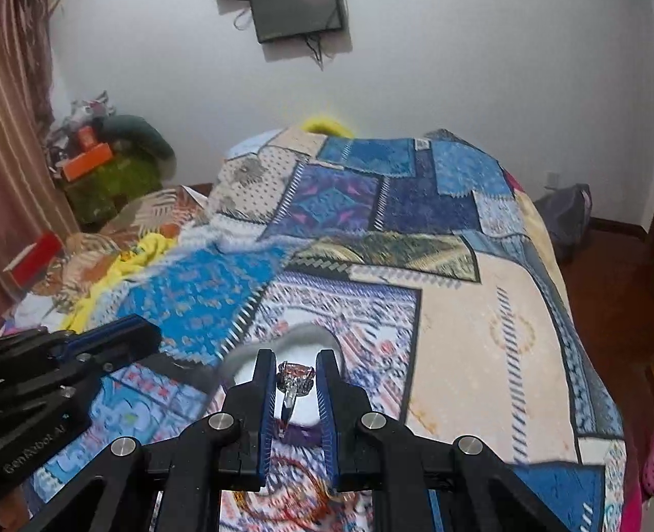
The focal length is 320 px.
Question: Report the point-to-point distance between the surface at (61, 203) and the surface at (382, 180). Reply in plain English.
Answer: Roughly 1829 millimetres.

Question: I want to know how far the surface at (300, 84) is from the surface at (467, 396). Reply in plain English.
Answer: Somewhere around 1486 millimetres.

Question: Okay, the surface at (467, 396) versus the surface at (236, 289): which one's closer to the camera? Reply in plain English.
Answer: The surface at (467, 396) is in front.

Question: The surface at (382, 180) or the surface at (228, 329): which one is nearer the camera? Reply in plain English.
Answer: The surface at (228, 329), I think.

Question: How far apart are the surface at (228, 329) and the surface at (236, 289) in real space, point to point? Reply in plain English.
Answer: 86 millimetres or so.

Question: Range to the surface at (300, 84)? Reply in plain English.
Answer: Approximately 1335 millimetres.

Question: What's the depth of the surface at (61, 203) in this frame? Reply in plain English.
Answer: It's roughly 1373 millimetres from the lens.

